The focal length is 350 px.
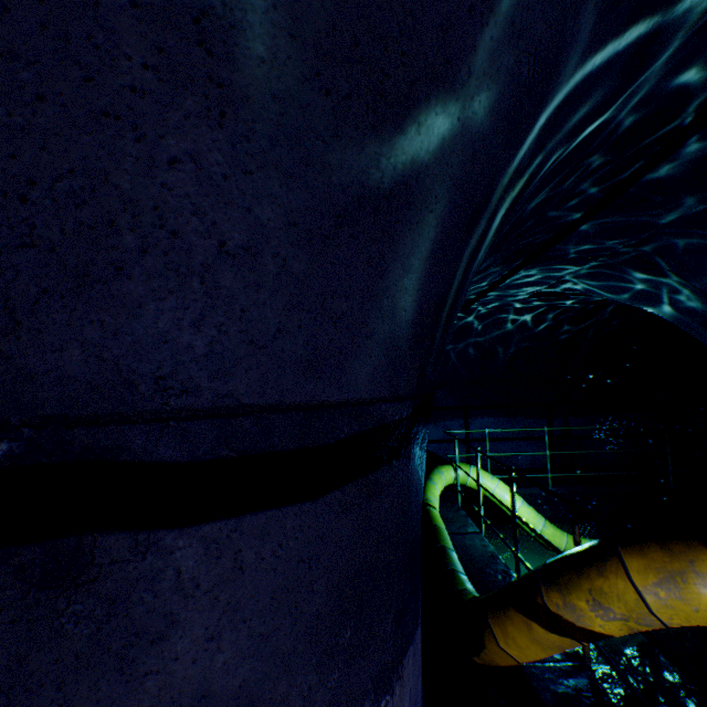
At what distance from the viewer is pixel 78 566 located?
0.61 meters

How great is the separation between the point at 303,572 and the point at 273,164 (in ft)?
2.88

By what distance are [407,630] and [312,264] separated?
4.24 ft

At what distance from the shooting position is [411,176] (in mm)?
815

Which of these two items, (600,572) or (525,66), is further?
(600,572)

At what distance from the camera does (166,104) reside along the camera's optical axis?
0.52m

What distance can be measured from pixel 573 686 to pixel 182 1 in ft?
13.4

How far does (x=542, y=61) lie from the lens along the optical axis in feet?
3.03

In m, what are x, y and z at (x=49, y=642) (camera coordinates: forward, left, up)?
(0.59, 0.51, -0.49)

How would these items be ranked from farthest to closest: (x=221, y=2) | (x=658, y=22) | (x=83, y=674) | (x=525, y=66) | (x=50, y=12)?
1. (x=658, y=22)
2. (x=525, y=66)
3. (x=83, y=674)
4. (x=221, y=2)
5. (x=50, y=12)

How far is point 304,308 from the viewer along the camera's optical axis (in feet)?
2.46

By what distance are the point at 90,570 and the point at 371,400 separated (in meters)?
0.67

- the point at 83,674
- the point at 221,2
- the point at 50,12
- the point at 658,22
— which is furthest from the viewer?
the point at 658,22

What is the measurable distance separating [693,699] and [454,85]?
5611 millimetres

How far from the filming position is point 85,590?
0.61 meters

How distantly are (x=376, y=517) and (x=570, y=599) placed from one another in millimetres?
1731

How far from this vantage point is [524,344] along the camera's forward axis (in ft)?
27.8

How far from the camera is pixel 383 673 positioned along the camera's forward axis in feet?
3.47

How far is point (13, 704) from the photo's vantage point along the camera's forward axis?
58 cm

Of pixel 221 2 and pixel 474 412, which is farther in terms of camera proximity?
pixel 474 412

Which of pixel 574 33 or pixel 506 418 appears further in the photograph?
pixel 506 418

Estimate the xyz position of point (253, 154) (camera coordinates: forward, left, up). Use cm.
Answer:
(60, 17, 34)

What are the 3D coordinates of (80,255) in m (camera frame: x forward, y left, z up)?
(0.54, 0.42, 0.15)
